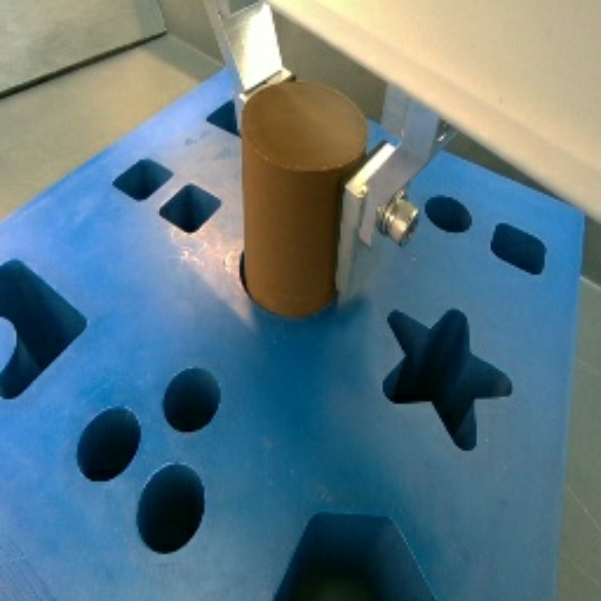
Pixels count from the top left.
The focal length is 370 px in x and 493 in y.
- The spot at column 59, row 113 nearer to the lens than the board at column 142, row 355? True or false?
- false
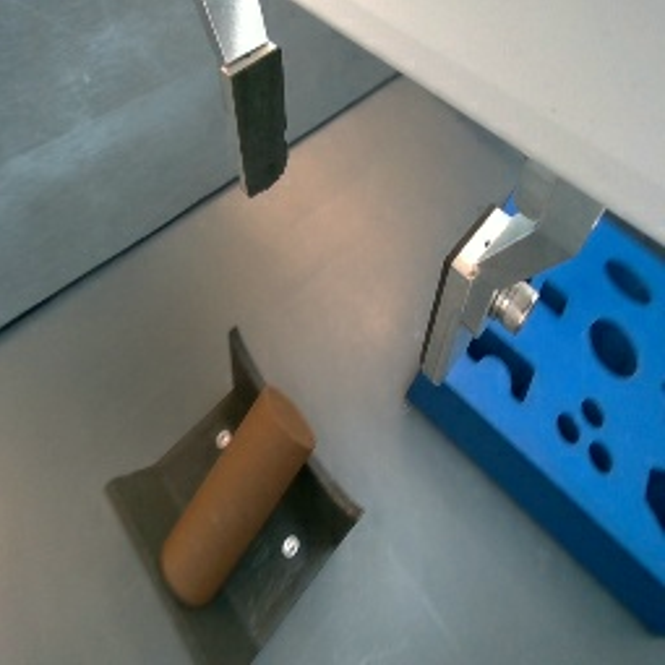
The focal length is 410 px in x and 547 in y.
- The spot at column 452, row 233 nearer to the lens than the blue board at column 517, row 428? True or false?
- false
